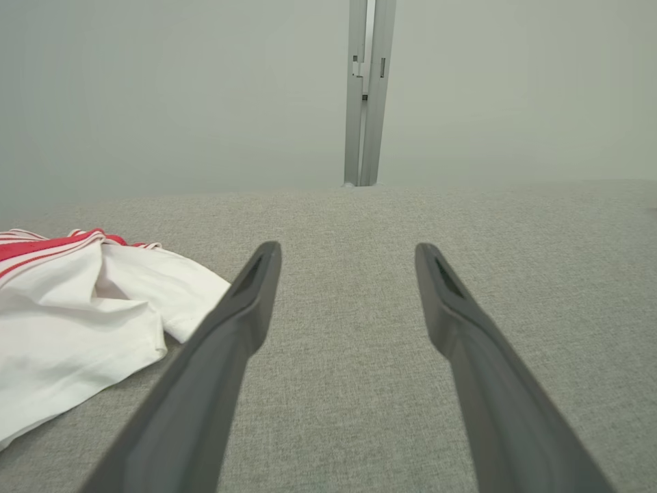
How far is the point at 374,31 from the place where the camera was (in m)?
0.597

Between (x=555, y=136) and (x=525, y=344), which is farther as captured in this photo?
(x=555, y=136)

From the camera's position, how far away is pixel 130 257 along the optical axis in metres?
0.245

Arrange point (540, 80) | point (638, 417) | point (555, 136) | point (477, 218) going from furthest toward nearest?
point (555, 136)
point (540, 80)
point (477, 218)
point (638, 417)

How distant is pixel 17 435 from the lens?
16.7 centimetres

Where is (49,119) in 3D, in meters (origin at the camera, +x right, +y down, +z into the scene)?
(-0.520, -0.237, 0.612)

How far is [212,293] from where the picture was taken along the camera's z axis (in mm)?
242

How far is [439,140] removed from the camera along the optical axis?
725mm

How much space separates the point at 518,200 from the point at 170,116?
2.032ft

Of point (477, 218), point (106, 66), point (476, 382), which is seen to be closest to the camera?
point (476, 382)

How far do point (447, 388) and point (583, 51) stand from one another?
81.7 centimetres

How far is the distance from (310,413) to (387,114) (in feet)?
2.061

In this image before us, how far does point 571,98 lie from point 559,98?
0.029m

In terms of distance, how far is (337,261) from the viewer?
0.295 metres

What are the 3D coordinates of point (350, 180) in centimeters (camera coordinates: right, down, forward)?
(5.2, -15.2, 76.2)

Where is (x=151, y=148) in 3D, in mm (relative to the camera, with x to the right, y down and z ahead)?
(-352, -197, 667)

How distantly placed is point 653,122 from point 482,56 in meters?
0.520

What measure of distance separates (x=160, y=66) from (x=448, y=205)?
55.8 cm

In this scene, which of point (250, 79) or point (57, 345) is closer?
point (57, 345)

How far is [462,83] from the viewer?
663mm

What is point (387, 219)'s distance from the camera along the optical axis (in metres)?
0.362

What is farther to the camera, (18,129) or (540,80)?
(540,80)

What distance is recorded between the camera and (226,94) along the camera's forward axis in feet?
2.066
